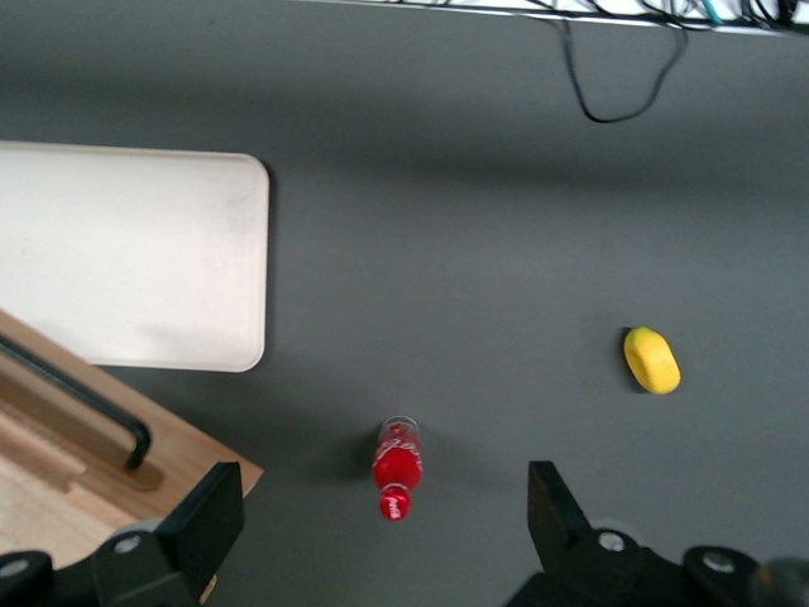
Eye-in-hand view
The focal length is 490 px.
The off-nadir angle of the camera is 5°.
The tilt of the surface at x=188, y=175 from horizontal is 1°.
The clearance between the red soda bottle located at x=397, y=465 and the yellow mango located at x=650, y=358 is 10.5 in.
